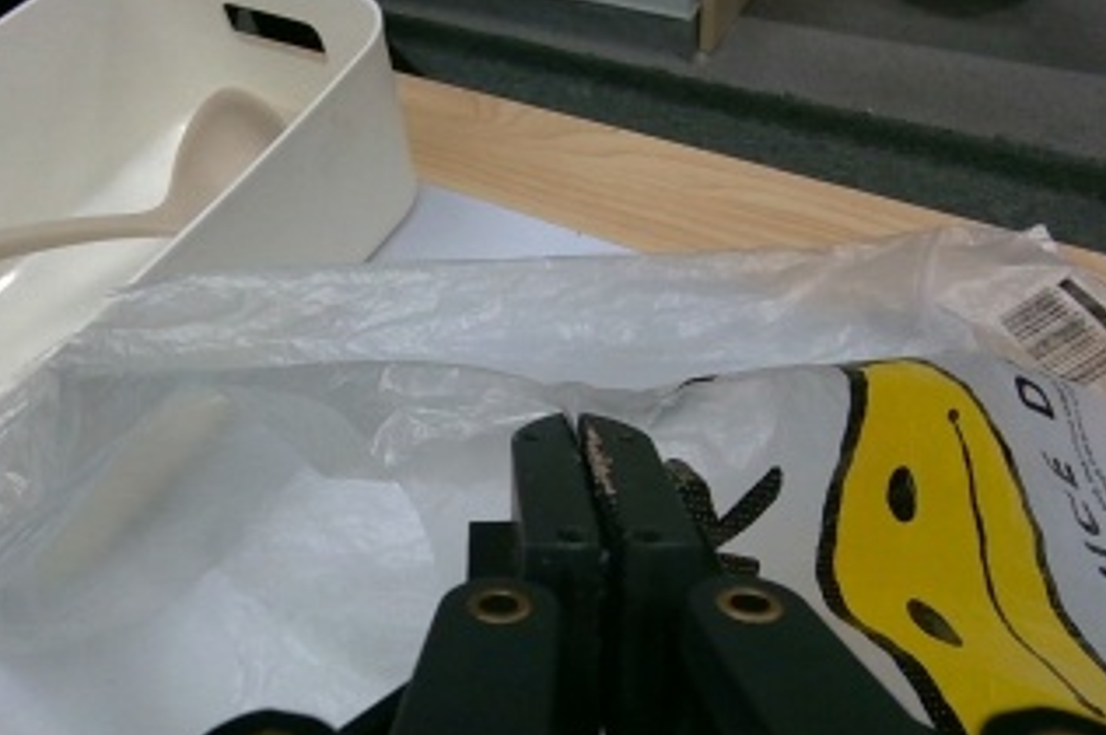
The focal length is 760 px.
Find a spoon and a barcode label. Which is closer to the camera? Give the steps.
Spoon: pixel (236, 124), depth ≈ 38.7 cm
Barcode label: pixel (1058, 323), depth ≈ 27.8 cm
Depths: 27.8 < 38.7
Answer: barcode label
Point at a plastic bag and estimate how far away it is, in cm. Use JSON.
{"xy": [236, 470], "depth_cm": 31.2}
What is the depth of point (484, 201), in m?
0.397
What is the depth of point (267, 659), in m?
0.266
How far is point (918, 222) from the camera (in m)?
0.348
